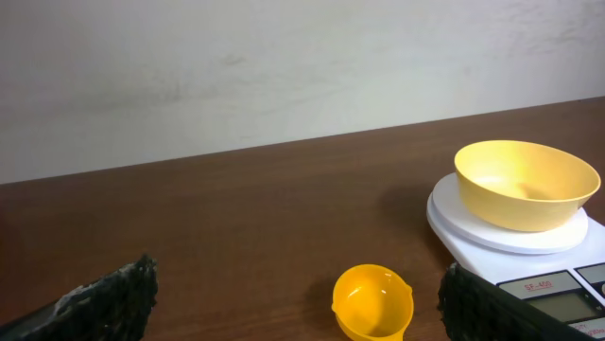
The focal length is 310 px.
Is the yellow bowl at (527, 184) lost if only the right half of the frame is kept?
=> No.
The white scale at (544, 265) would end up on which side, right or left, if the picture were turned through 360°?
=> Right.
